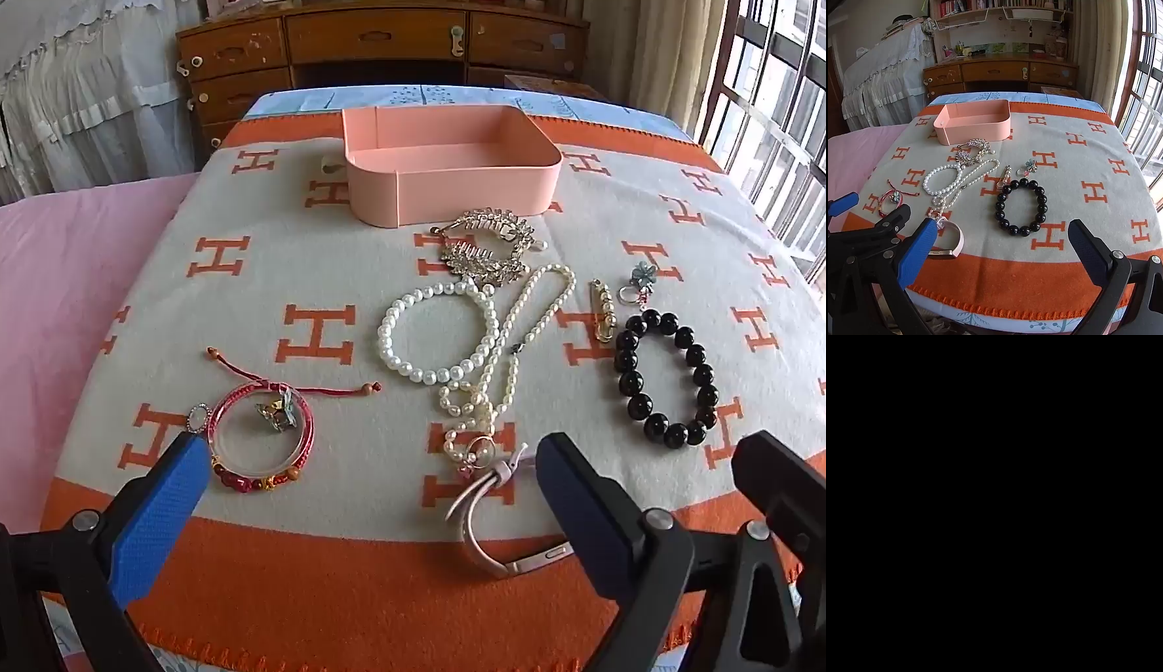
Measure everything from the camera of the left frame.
Operator: Please tell me the depth of the spot at pixel <357, 49> as seen from the camera. [inches] Digits only.
Robot: 34.9
Operator: How far from the camera would you say the gold pin at <600, 308> is in inches? Digits only.
Robot: 9.8
Operator: Please report the distance between the lens and the flower charm at <639, 283>. [inches] Digits only.
Robot: 10.2
